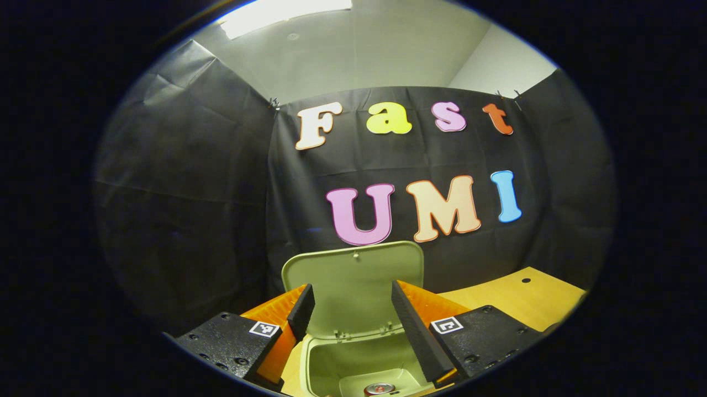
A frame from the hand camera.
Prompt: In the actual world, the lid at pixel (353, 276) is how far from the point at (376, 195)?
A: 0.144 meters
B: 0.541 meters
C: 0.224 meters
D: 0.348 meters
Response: B

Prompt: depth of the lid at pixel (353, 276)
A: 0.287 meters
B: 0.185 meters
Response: B

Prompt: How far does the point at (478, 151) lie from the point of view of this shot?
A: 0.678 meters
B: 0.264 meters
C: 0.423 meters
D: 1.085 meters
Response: A

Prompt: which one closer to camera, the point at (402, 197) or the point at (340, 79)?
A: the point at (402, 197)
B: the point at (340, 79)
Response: A

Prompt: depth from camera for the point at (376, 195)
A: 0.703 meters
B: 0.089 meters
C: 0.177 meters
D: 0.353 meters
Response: A

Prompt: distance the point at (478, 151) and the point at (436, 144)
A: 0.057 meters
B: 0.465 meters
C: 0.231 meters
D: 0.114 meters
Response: C

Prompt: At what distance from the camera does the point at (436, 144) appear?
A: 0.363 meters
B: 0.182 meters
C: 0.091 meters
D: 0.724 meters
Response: D

